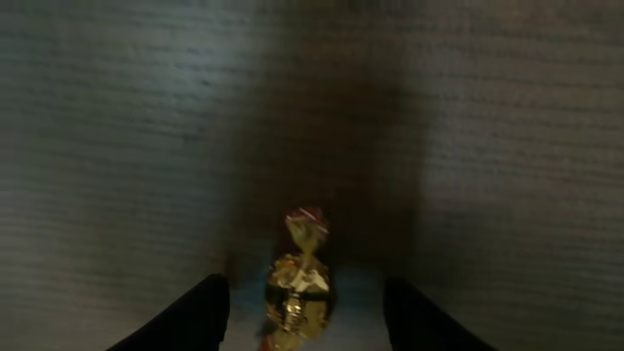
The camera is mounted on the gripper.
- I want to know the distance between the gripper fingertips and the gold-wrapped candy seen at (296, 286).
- 1.8 cm
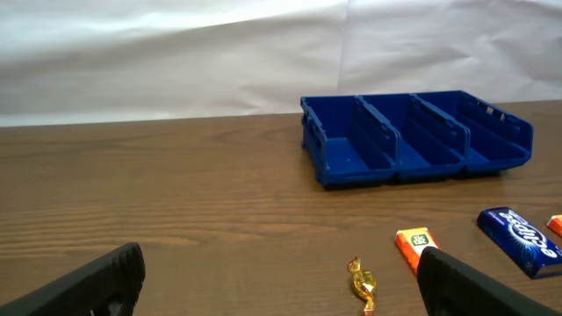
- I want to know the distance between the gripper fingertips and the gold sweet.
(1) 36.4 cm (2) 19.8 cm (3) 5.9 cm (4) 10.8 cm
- (2) 19.8 cm
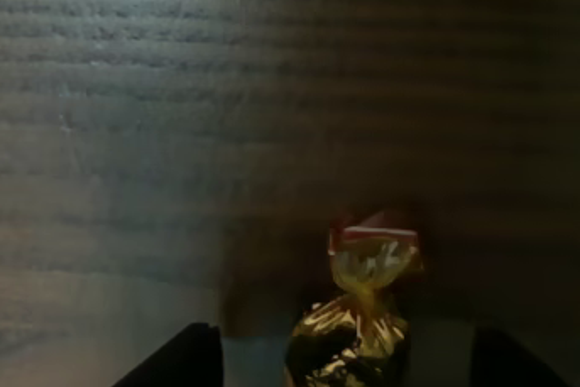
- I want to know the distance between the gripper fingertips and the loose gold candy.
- 0.7 cm
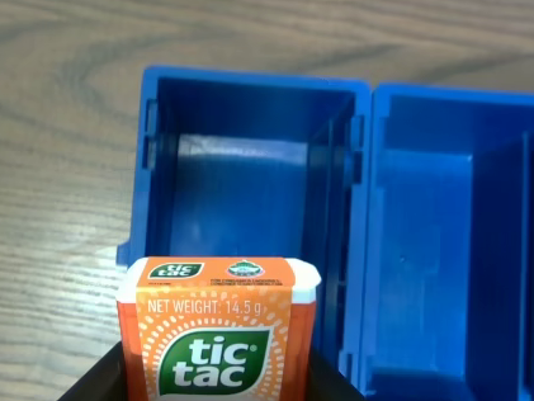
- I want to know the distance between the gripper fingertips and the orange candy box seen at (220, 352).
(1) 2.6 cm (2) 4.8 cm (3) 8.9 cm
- (1) 2.6 cm
